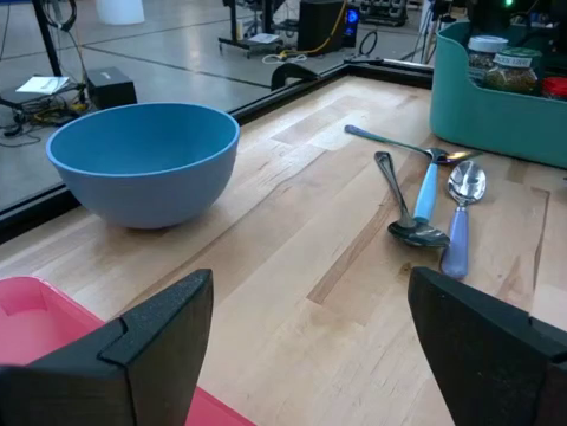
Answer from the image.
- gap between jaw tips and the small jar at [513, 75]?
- roughly 43.4cm
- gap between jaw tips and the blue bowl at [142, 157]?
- roughly 30.9cm
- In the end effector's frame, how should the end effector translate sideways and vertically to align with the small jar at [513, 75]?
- 24.7cm right, 5.9cm up
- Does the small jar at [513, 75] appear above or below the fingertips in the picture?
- above
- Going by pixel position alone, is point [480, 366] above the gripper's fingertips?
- no
